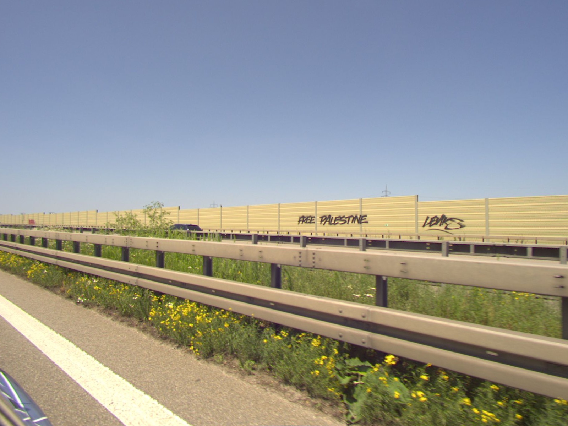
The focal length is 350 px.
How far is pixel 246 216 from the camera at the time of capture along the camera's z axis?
4113 centimetres

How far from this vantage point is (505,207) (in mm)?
23452

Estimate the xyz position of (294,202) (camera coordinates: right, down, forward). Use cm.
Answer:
(113, -102, 3616)

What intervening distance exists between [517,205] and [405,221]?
7.73 metres

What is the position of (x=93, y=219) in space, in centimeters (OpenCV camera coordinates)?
(-3829, 124, 7225)

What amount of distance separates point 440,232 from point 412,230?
2.16 meters

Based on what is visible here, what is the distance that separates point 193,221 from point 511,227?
37.4 meters

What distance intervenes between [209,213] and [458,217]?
30.4 meters

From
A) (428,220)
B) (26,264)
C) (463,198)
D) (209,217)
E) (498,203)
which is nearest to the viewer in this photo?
(26,264)

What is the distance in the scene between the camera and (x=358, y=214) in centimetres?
3110

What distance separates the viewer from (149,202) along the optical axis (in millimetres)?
9461

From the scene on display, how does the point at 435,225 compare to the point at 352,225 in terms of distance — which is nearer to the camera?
the point at 435,225

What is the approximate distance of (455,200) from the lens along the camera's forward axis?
1008 inches

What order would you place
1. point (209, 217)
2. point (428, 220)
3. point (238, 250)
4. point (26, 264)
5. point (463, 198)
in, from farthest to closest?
point (209, 217) → point (428, 220) → point (463, 198) → point (26, 264) → point (238, 250)

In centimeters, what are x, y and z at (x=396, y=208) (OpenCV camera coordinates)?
(921, -39, 2870)

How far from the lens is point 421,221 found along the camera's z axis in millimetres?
27274

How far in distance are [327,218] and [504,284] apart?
31.2 m

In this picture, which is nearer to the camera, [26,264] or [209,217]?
[26,264]

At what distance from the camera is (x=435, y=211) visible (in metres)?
26.5

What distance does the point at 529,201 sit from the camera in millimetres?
22500

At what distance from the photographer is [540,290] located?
85.5 inches

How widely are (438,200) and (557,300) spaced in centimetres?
2613

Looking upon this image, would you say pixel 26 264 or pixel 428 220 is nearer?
pixel 26 264
